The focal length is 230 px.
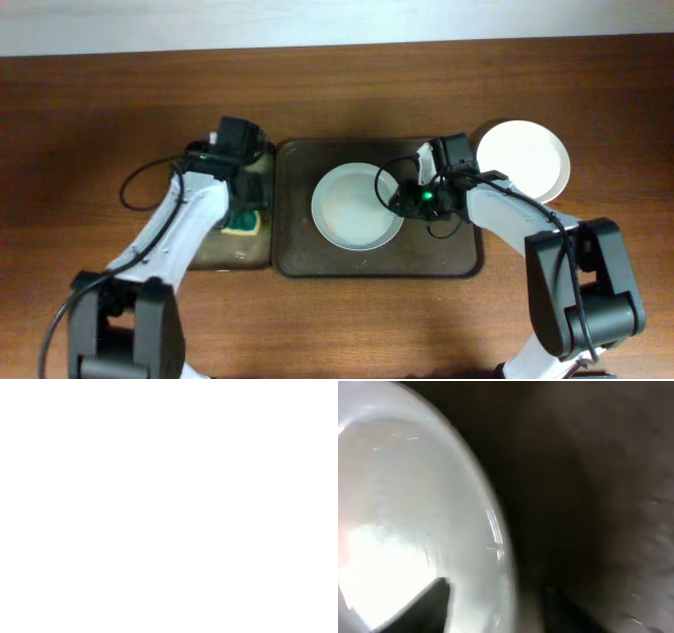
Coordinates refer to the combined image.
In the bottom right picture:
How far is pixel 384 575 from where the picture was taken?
0.139 metres

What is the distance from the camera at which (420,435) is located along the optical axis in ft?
0.356

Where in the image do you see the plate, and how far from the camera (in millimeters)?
(392, 500), 125 millimeters

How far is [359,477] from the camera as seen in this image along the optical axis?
0.134 meters

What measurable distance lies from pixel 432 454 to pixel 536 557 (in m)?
0.068

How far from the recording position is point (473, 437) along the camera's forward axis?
0.101m

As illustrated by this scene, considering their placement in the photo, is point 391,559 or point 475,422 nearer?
point 475,422

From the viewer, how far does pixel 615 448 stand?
0.258 ft

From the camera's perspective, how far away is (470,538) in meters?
0.108

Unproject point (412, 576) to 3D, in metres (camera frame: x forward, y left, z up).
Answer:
(0.129, 0.054, -0.041)

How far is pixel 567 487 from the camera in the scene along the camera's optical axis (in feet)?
0.286

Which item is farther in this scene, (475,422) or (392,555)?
(392,555)

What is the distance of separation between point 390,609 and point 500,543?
0.099m

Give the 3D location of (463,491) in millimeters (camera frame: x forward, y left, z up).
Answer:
(105, 20, 7)

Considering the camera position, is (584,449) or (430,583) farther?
(430,583)

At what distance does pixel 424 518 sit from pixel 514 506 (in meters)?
0.050

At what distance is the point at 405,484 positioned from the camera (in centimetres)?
11.9

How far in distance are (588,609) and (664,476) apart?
5.6 centimetres
